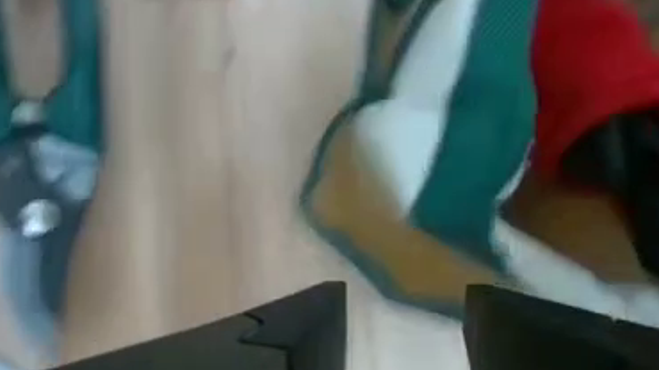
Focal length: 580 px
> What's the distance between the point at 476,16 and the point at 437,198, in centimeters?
Roughly 4.3 centimeters.
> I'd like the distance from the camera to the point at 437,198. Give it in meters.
Roughly 0.130 meters.
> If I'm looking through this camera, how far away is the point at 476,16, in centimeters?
Roughly 13.2 centimeters.
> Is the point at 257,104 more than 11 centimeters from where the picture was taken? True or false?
True.
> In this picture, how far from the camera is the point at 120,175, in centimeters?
Roughly 23.2 centimeters.
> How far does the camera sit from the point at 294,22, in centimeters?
Roughly 25.1 centimeters.
